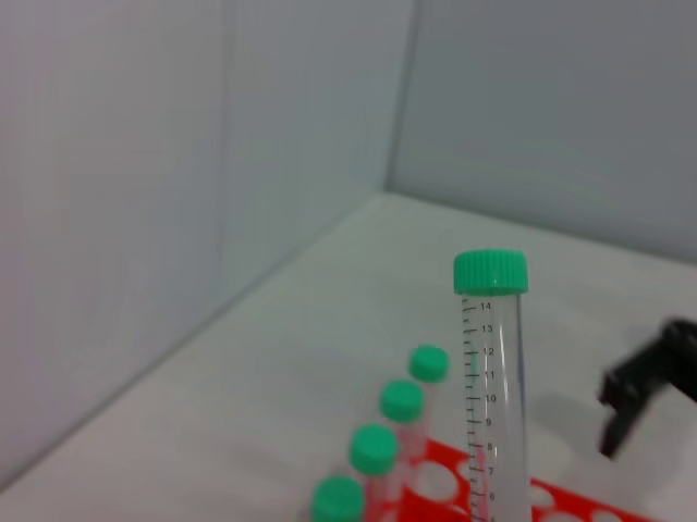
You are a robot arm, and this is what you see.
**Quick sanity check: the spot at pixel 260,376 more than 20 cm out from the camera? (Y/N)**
Y.

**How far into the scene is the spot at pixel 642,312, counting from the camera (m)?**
0.642 m.

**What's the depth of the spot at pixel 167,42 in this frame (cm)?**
39.6 cm.

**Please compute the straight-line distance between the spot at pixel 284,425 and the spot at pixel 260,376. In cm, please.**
5.4 cm.

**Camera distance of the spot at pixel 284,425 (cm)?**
45.0 cm.

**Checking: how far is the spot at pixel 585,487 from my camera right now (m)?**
0.431 m.

